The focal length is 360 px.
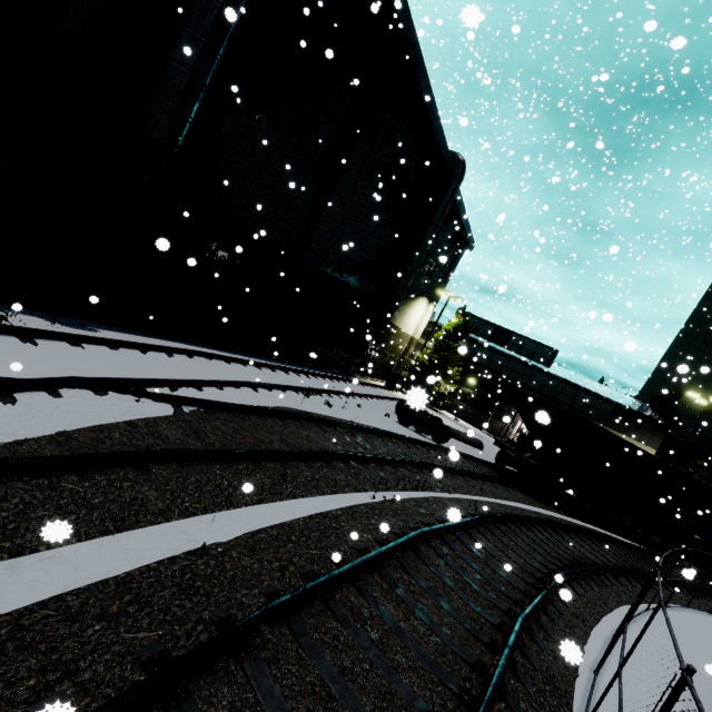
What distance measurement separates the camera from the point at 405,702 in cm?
377

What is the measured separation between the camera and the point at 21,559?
3.40 m

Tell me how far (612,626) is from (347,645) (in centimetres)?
774

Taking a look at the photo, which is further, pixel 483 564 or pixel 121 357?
pixel 121 357

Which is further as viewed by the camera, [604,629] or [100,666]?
[604,629]

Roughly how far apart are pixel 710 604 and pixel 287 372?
19377 mm

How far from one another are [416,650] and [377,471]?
5.46 meters

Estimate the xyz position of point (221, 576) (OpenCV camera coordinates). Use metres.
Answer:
(-1.57, 2.59, 4.18)

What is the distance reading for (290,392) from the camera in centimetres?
1330

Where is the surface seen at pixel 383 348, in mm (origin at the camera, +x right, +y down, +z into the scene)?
(2329, -618, 30422)

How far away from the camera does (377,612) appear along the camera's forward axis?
481 centimetres

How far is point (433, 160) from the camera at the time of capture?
22.7m

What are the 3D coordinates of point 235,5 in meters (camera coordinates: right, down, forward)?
(-2.90, -8.43, 8.55)

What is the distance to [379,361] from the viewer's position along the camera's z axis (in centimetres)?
3105

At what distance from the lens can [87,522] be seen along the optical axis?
4.05 meters

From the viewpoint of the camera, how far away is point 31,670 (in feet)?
8.54

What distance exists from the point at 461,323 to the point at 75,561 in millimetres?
31407

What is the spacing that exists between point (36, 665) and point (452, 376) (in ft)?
101

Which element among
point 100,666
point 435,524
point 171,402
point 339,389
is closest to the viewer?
point 100,666

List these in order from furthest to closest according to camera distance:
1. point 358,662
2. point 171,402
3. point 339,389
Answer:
point 339,389 > point 171,402 > point 358,662

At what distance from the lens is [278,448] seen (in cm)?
816

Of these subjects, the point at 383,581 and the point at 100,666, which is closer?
the point at 100,666

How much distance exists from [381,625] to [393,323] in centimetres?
2599
